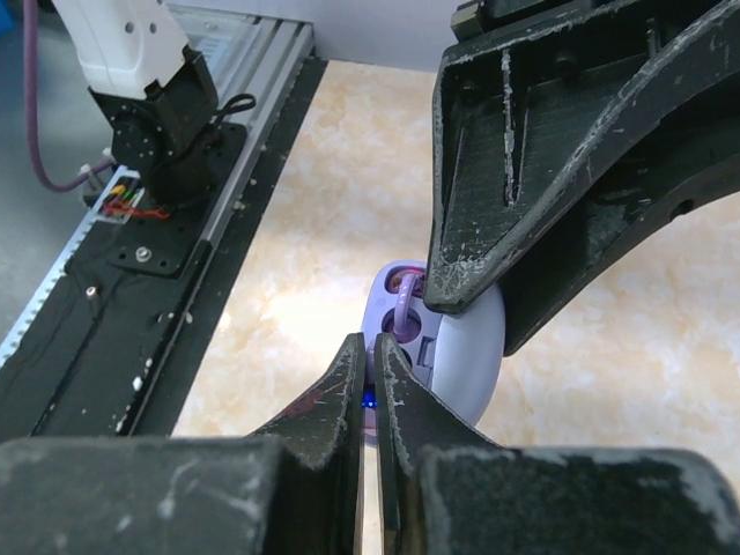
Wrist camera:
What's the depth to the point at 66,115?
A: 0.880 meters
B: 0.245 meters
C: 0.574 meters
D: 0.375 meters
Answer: C
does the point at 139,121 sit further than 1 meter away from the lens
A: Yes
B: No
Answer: B
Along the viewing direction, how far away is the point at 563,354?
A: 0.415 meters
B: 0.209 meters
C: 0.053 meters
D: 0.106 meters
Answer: A
